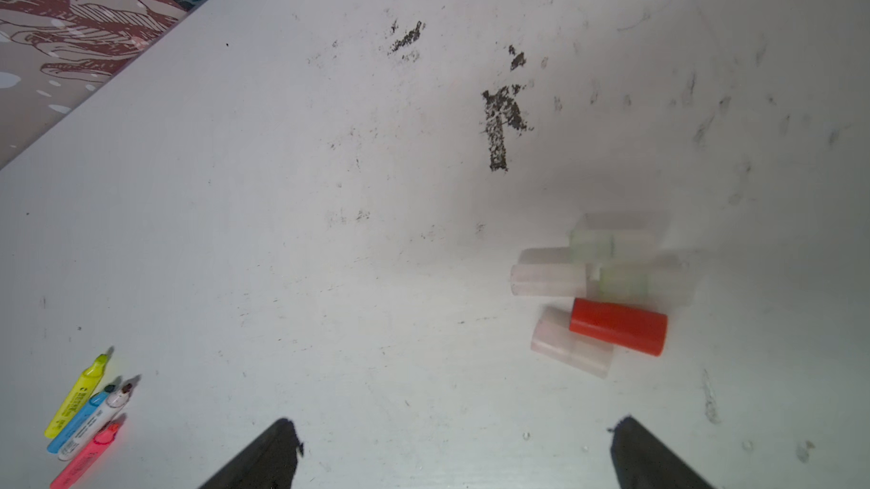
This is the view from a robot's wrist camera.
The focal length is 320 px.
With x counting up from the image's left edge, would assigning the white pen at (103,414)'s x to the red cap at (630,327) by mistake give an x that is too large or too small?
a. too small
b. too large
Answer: a.
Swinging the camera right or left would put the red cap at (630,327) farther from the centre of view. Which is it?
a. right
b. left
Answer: b.
